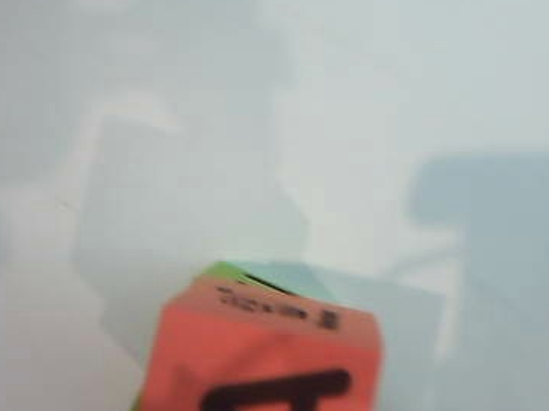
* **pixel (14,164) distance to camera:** 25 centimetres
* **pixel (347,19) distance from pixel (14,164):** 12 centimetres
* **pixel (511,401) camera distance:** 24 centimetres
